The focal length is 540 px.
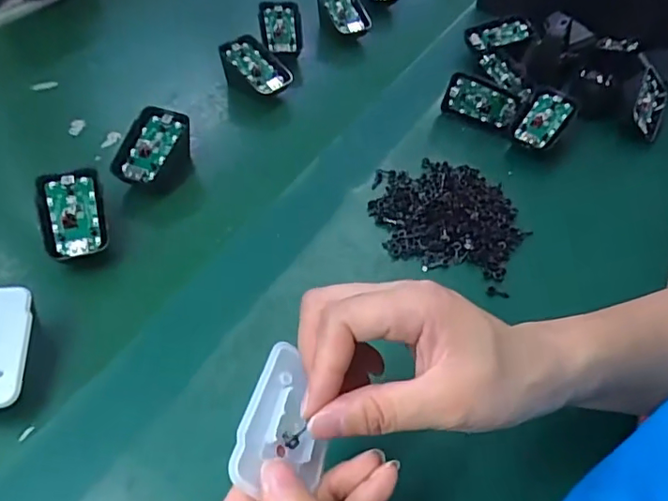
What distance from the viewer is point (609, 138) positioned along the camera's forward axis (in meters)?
0.537

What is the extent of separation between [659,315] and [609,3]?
1.745 ft

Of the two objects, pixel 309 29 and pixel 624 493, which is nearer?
pixel 624 493

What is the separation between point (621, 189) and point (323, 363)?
0.477m

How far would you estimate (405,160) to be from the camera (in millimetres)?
475

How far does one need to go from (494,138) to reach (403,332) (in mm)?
339

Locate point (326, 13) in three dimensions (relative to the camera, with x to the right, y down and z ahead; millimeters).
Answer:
(-8, -260, 594)

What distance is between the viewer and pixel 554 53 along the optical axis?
0.563m

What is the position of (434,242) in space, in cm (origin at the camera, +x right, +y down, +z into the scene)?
(7.8, -0.6, 41.6)

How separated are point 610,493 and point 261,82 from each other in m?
0.437

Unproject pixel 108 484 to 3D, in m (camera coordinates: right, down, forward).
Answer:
(-0.119, 0.124, 0.287)

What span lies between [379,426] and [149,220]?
27.0 cm

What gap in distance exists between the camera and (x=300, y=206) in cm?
44.8

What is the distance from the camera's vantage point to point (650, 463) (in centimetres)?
20.9

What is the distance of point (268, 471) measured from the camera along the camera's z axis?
0.207 m

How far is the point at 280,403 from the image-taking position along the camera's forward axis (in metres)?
0.232

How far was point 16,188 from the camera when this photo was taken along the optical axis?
668mm

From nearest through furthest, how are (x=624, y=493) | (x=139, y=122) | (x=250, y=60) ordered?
(x=624, y=493) → (x=139, y=122) → (x=250, y=60)

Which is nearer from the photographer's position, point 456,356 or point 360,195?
point 456,356

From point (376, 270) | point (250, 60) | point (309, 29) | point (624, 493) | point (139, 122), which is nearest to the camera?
point (624, 493)

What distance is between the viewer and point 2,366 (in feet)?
1.007

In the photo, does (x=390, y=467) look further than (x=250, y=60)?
No

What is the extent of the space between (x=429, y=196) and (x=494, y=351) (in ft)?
0.774
